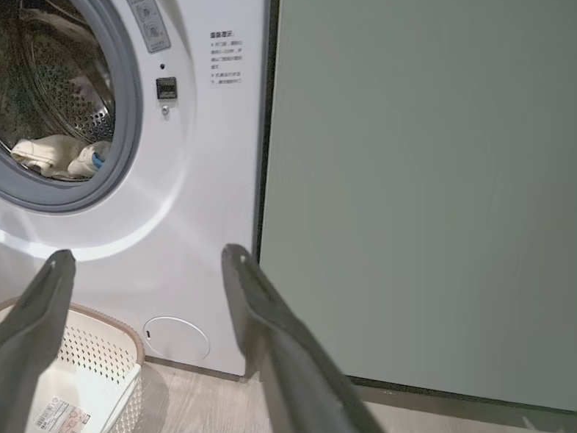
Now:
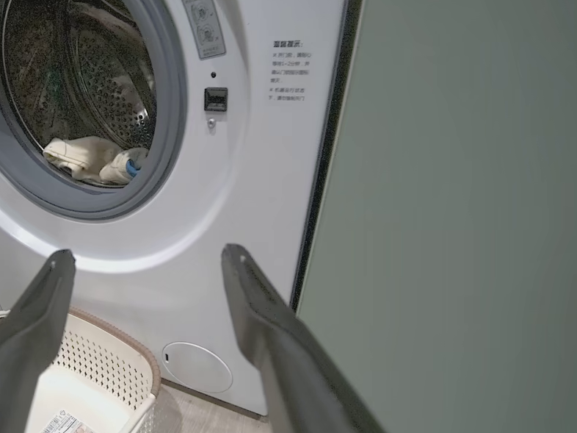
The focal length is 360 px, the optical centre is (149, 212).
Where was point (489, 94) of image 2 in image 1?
[390, 64]
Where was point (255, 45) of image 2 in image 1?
[194, 37]
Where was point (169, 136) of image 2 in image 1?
[129, 126]
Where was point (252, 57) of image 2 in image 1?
[194, 48]
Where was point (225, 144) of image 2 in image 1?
[179, 128]
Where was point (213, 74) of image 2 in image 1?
[162, 66]
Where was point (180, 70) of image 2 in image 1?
[132, 65]
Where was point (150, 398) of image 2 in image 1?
[134, 372]
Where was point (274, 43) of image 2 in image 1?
[211, 34]
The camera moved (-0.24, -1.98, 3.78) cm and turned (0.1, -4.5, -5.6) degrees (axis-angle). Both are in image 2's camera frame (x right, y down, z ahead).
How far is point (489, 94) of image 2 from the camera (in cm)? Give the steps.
In image 1: (390, 64)
Lens distortion: too large to triangulate
Depth by eye: about 24.5 cm
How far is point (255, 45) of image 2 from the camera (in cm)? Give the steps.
In image 1: (194, 37)
Lens distortion: small
Corrected for the turn = (194, 37) rotated by (-0.1, 4.5, 5.6) degrees = (240, 42)
Parallax in x = 240 - 255 = -15 px
Pixels from centre = 240 - 149 = 91 px
Depth = (focal length * move right - pixels from centre * move ahead) / parallax = (360 * (-0.24) - 91 * 3.78) / (-15) = (-86.4 - 343.98) / (-15) = -430.38 / (-15) = 28.7 cm
